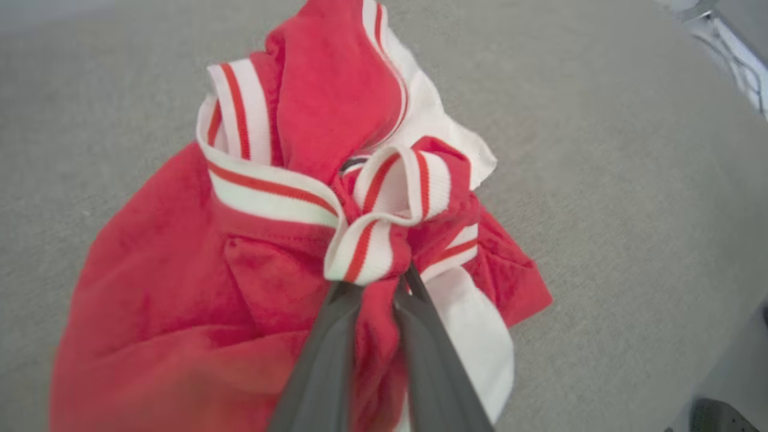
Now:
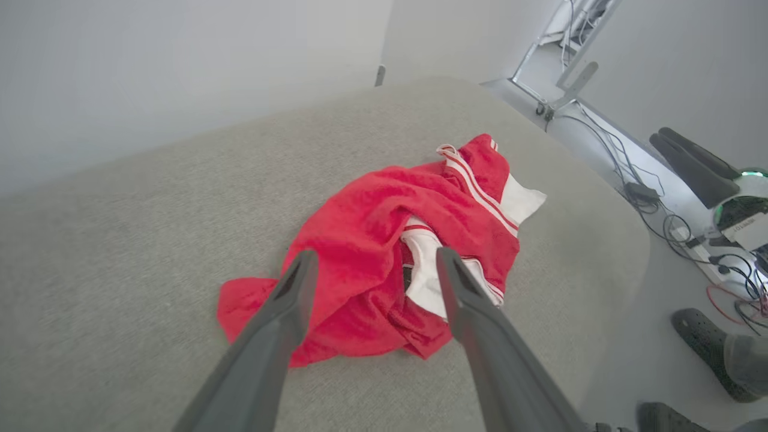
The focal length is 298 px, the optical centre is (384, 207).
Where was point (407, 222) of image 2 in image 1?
moved
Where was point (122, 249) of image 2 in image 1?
[65, 119]
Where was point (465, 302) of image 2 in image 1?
on the gripper
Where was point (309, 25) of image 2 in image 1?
out of view
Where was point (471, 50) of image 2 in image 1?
out of view
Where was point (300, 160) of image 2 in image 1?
hidden
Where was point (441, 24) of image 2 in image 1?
out of view
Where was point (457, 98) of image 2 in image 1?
out of view
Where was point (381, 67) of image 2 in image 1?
out of view
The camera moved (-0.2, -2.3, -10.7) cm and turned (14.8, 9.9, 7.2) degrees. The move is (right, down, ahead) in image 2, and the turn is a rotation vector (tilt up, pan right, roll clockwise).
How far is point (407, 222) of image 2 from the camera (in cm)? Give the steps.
Match in image 1: it moved, so can't triangulate
Depth by eye ≈ 23.1 cm
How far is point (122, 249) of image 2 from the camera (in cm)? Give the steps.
Match in image 1: (65, 119)
Lens distortion: too large to triangulate
Depth by eye ≈ 24.9 cm
